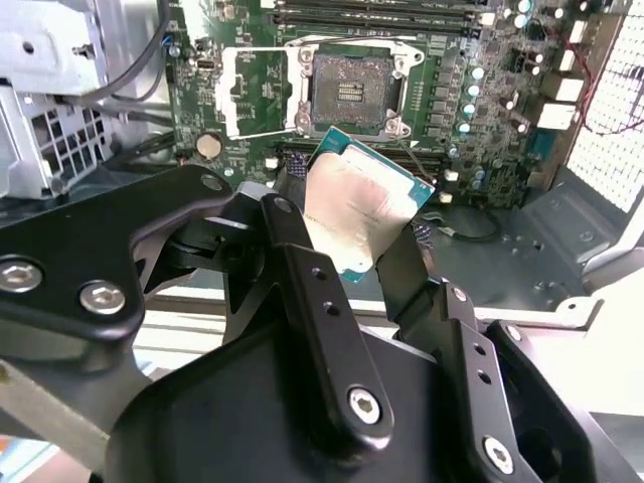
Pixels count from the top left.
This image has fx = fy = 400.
[INFO] range to point column 200, row 219: 9.8 centimeters.
[INFO] point column 483, row 70–point column 85, row 67 distance: 26.6 centimeters.
[INFO] point column 317, row 89 z-depth: 30.5 centimeters.
[INFO] camera-to-point column 483, row 70 distance: 29.2 centimeters.
[INFO] farther target (point column 85, row 67, point column 183, row 108): Point column 183, row 108.
